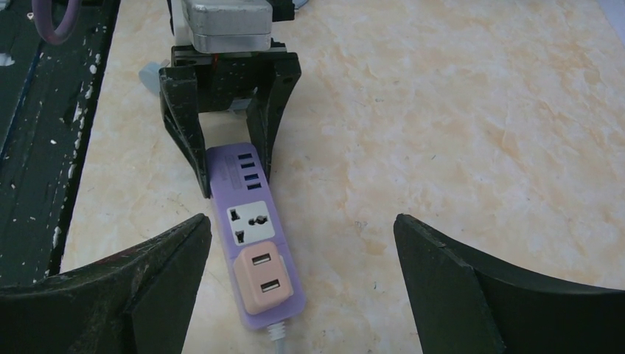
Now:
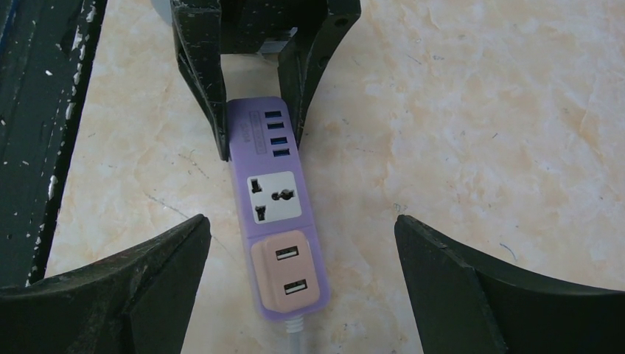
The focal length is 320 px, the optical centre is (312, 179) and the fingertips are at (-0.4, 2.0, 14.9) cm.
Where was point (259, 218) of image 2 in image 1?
[239, 241]
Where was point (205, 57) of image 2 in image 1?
[187, 114]
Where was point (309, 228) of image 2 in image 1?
[282, 246]
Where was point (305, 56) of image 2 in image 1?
[265, 107]
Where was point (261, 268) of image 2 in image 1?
[242, 277]
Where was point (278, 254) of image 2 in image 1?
[254, 261]
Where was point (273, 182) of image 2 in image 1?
[249, 210]
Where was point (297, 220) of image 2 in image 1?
[271, 239]
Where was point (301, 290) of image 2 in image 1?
[275, 288]
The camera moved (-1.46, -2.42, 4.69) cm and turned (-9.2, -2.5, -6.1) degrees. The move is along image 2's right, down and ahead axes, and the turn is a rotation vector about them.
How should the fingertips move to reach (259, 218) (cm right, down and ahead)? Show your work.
Match in image 1: (239, 241)
Lens distortion: small
With the camera's turn undone = (239, 241) rotated by (9.2, 2.5, 6.1) degrees = (251, 182)
Shift in y = 182 - 218 = -36 px
Pixels from centre = 182 - 179 = 3 px
Depth = (focal length × move down - pixels from centre × move ahead) / shift = (320 × (-2.42) - 3 × 4.69) / (-36) = (-774.4 - 14.07) / (-36) = -788.47 / (-36) = 21.9 cm
Right of the camera = (x - centre x) × depth / focal length = (259 - 312) × 21.9 / 320 = -3.6 cm
Down from the camera = (y - centre y) × depth / focal length = (218 - 179) × 21.9 / 320 = 2.7 cm
From the fingertips = (right, down, depth) - fingertips = (-3.6, 2.7, 21.9) - (-0.4, 2.0, 14.9) = (-3.2, 0.7, 7.0) cm
Would closing now pinch that exact spot? no
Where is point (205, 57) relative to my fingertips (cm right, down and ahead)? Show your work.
Match in image 1: (187, 114)
Lens distortion: small, but there's too little parallax to triangulate reliably
Estimated depth ≈ 17.4 cm
Right of the camera = (x - centre x) × depth / focal length = (205 - 312) × 17.4 / 320 = -5.8 cm
Down from the camera = (y - centre y) × depth / focal length = (57 - 179) × 17.4 / 320 = -6.6 cm
From the fingertips = (right, down, depth) - fingertips = (-5.8, -6.6, 17.4) - (-0.4, 2.0, 14.9) = (-5.4, -8.6, 2.5) cm
Would closing now pinch that exact spot? no
